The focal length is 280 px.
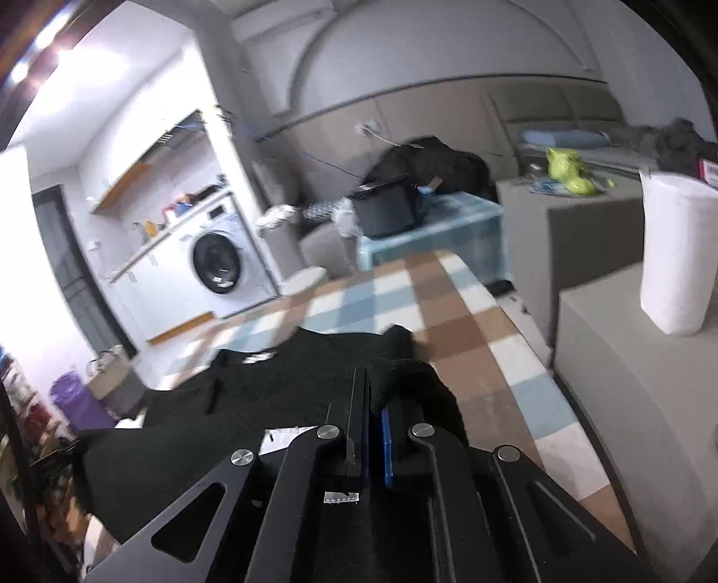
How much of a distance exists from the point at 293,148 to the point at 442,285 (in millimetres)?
2574

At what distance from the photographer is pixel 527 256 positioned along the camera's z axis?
71.3 centimetres

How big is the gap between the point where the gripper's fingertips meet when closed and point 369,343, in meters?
0.227

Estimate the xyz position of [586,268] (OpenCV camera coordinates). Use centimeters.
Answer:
(53.4, -10.6, 52.4)

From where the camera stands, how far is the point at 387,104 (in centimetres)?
200.4

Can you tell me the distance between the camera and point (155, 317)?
249.9 centimetres

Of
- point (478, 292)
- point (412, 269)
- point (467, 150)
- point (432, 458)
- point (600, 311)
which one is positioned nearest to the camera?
point (432, 458)

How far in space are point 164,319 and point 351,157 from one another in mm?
2716

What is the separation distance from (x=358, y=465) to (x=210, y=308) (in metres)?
2.889

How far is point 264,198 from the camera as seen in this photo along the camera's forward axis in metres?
2.100

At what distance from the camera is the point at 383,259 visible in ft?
3.592

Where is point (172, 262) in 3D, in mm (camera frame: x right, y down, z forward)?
(-2008, -499, 2206)

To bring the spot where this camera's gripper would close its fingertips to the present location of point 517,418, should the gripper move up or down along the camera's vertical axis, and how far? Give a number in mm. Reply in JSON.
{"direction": "down", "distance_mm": 59}

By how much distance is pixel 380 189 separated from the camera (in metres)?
1.074

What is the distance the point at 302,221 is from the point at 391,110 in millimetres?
1358

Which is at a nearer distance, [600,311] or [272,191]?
[600,311]

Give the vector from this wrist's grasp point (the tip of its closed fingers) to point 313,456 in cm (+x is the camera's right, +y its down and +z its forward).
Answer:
(-1.7, 0.4, -6.2)

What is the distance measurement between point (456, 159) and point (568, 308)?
1.717 m

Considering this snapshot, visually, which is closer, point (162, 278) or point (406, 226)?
point (406, 226)

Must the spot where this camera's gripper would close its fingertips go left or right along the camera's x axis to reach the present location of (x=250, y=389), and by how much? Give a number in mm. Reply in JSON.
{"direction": "left", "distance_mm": 177}

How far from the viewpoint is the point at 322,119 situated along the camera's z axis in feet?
7.049

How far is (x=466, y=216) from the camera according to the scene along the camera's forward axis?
1099 millimetres

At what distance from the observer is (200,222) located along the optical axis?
203.3cm

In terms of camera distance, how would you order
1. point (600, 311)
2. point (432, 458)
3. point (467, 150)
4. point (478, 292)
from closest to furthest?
point (432, 458) < point (600, 311) < point (478, 292) < point (467, 150)

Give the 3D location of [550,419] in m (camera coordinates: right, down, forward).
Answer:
(0.157, 0.095, 0.191)

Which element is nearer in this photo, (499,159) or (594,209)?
(594,209)

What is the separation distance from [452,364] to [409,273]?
11.47 inches
